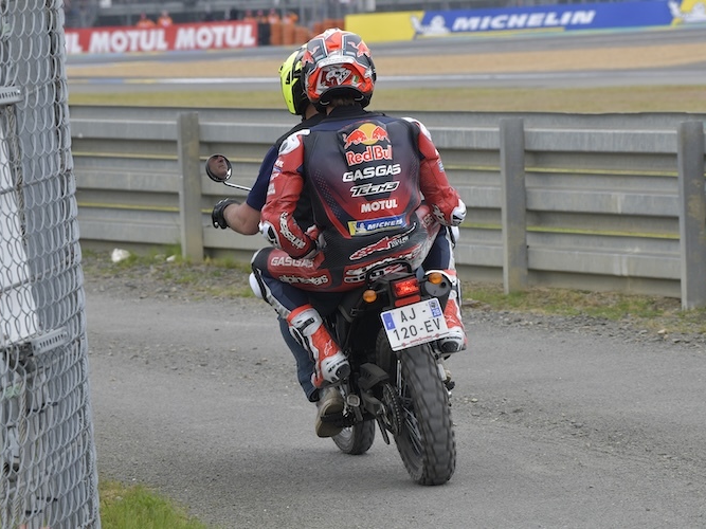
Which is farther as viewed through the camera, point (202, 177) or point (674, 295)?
point (202, 177)

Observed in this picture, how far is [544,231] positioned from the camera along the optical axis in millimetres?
20002

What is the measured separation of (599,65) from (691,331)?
2018 inches

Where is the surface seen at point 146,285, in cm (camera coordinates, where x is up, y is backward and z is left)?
(-17, -2339, 170)

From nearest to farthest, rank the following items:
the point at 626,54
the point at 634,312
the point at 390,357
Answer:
1. the point at 390,357
2. the point at 634,312
3. the point at 626,54

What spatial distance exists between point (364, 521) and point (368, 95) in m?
1.96

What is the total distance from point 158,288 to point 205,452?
377 inches

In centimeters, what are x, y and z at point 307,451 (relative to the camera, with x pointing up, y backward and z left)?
(-89, -1349, 22)

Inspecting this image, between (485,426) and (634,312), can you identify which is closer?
(485,426)

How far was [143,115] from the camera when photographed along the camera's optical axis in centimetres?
2625

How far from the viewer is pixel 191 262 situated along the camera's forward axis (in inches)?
955

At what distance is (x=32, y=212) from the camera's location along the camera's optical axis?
8.71 m

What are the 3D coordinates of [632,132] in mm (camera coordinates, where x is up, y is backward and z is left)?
(889, -19190, -1885)

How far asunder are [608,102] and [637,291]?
25.3 m

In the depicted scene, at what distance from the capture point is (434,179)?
12.0 m

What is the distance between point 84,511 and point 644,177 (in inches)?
410

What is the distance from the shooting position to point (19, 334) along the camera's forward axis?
8.54m

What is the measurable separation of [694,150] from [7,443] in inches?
393

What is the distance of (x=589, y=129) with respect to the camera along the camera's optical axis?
20065 millimetres

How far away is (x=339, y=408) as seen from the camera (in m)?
12.1

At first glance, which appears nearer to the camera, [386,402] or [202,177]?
[386,402]

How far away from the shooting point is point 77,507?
30.1 ft

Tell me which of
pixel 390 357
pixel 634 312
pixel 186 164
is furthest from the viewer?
pixel 186 164
